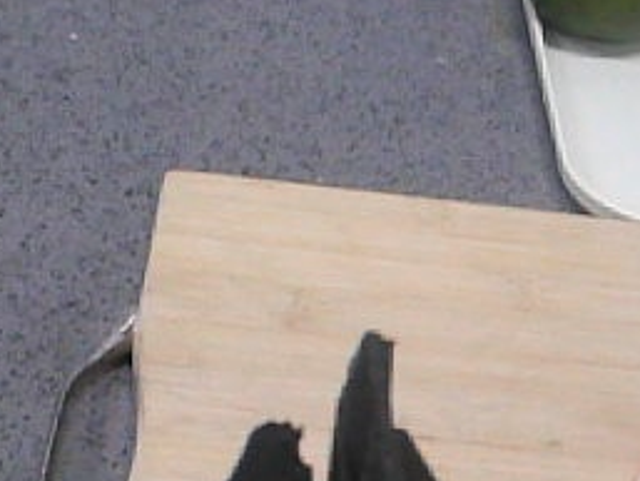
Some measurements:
Please tell me the depth of pixel [583, 340] as seen from the camera.
15.2 inches
Estimate the true distance between pixel [8, 128] and pixel [56, 83].
1.3 inches
What's the 3D distance pixel [320, 18] to pixel [123, 427]?
9.4 inches
Range to pixel [320, 18]?
20.8 inches
Could you work out the distance between pixel [41, 48] and pixel [583, 340]?
9.5 inches
hey which is further back, pixel [41, 48] or pixel [212, 439]
pixel [41, 48]
pixel [123, 427] further from lens than pixel [56, 83]
Return a boolean.
false
distance from camera to pixel [8, 128]?
17.5 inches
